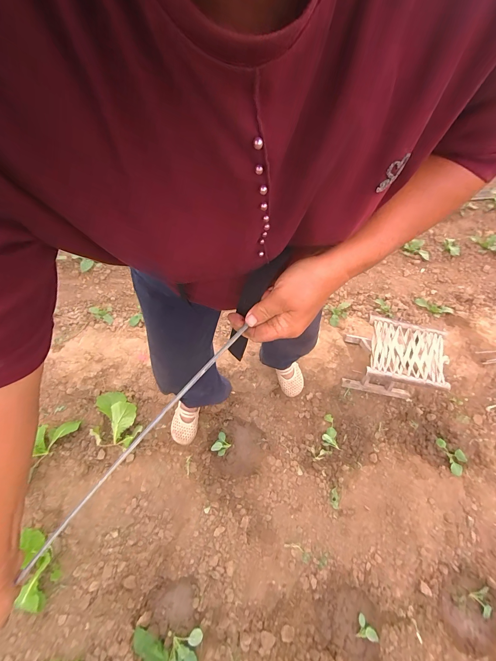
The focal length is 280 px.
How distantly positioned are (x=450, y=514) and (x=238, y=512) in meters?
0.758

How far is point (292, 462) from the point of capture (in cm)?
110.8

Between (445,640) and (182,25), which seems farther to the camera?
(445,640)

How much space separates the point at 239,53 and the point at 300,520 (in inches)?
47.60

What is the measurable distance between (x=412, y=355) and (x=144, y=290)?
3.053 ft

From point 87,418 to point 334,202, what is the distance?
4.203 feet

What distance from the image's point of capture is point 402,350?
40.01 inches

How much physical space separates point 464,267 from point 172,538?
1.926m

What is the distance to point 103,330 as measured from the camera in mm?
1298

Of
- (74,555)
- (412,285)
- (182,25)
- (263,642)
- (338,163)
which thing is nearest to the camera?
(182,25)

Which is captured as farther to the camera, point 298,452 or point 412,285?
point 412,285

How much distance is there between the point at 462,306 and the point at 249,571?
1.496m

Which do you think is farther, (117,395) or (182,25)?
(117,395)

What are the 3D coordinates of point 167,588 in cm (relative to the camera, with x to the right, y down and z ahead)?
(-25.7, 82.9, 90.3)

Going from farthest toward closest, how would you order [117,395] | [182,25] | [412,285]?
[412,285]
[117,395]
[182,25]

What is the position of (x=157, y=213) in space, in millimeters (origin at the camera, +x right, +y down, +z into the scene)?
(-69, -89, 214)

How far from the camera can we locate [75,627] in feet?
2.728

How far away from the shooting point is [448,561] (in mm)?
949

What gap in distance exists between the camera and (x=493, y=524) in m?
1.001

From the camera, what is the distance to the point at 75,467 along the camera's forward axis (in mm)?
1065

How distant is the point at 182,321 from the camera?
1.992 feet

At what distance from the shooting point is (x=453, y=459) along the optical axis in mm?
1104

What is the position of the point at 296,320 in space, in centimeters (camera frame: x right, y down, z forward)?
(5.3, -1.1, 30.6)
